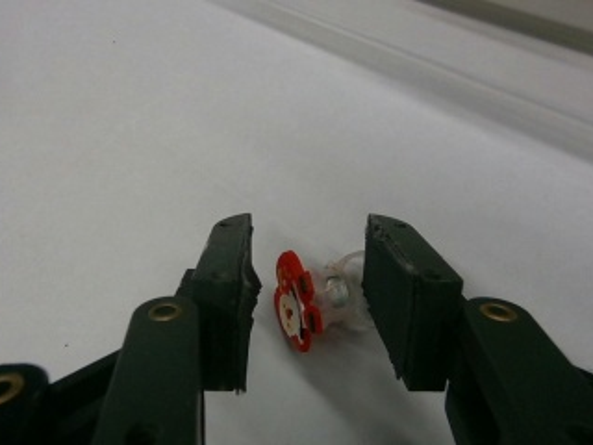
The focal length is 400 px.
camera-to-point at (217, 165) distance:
14 cm
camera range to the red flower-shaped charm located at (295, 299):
8 cm
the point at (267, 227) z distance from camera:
13 cm
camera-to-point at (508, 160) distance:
13 cm
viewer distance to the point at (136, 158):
15 cm
